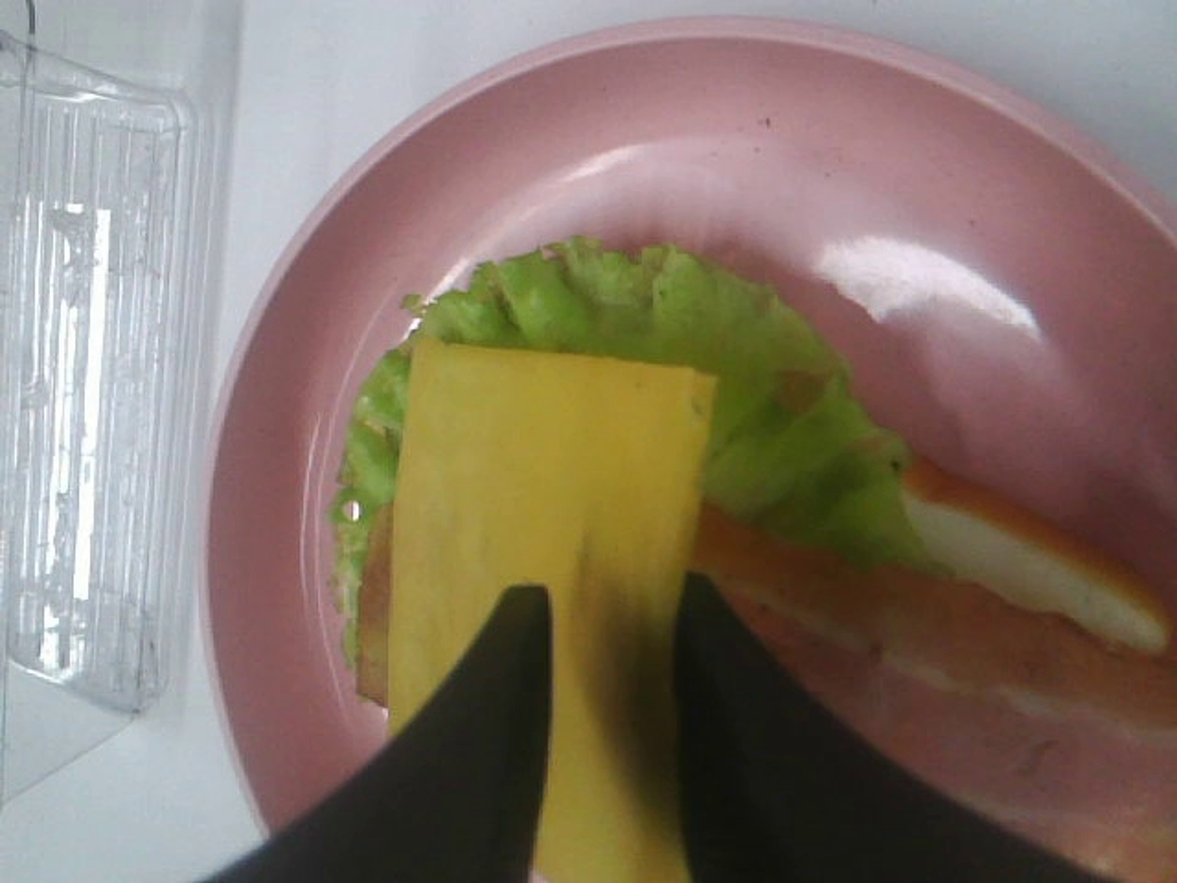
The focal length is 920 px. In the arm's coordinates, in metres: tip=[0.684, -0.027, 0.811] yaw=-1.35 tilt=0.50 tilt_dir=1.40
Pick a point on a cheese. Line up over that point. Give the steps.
Cheese: at (536, 479)
Going straight down, the gripper lands at: (590, 644)
Gap right in the image ≈ -0.014 m
Gap up in the image ≈ 0.018 m
Image right, in the arm's axes = (cos(yaw), sin(yaw)) = (cos(-1.35), sin(-1.35)) = (0.219, -0.976)
Image up, in the arm's axes = (-sin(yaw), cos(yaw)) = (0.976, 0.219)
Move = gap right × image right + gap up × image up = -0.014 × (0.219, -0.976) + 0.018 × (0.976, 0.219) = (0.015, 0.018) m
Target = tip + move = (0.684, -0.027) + (0.015, 0.018) = (0.699, -0.009) m
Length of the move = √(0.015² + 0.018²) = 0.023 m
Lined up to begin with (within 0.02 m)? 0.023 ≥ 0.02, so no
